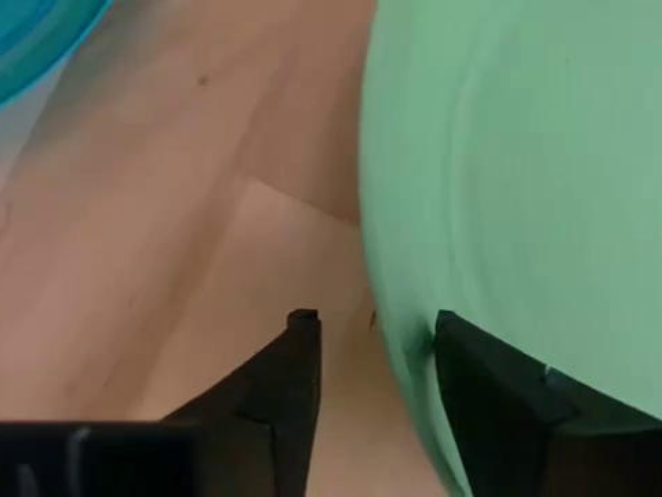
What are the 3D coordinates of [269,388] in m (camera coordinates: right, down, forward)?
(-0.009, 0.021, 0.067)

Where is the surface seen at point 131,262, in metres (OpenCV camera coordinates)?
(-0.051, 0.004, 0.115)

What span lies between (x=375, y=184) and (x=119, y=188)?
6.6 centimetres

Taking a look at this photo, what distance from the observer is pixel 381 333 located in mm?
124

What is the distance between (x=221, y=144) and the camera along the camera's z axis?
119 millimetres

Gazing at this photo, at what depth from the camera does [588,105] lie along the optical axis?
0.417 ft

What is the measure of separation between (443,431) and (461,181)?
64mm

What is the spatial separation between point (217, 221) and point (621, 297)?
0.385 ft

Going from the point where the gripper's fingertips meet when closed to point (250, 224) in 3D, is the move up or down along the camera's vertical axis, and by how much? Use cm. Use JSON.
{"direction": "up", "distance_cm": 2.6}

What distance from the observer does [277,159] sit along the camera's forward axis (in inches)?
4.78

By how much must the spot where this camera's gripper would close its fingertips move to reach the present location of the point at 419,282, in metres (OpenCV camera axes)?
(0.010, -0.011, 0.005)

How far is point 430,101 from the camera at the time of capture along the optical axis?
0.118 meters

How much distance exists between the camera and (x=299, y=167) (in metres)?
0.122

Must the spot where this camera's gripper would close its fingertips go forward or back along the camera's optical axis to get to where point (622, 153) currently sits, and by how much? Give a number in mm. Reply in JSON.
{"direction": "forward", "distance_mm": 20}

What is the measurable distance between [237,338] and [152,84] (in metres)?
0.070

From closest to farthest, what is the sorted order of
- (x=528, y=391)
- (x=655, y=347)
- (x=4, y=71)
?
(x=528, y=391), (x=4, y=71), (x=655, y=347)

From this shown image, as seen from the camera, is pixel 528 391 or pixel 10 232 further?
pixel 10 232

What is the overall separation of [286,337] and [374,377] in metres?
0.046

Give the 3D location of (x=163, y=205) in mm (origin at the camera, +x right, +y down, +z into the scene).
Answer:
(-43, -11, 116)

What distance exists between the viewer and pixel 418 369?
0.343ft

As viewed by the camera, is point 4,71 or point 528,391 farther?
point 4,71

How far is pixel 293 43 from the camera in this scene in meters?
0.123

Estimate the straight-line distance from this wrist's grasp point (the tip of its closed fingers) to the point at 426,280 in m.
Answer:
0.017

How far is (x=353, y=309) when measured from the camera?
124 millimetres

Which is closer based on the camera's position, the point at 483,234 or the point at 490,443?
the point at 490,443

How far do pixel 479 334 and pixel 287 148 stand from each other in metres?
0.069

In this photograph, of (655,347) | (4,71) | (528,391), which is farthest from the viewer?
(655,347)
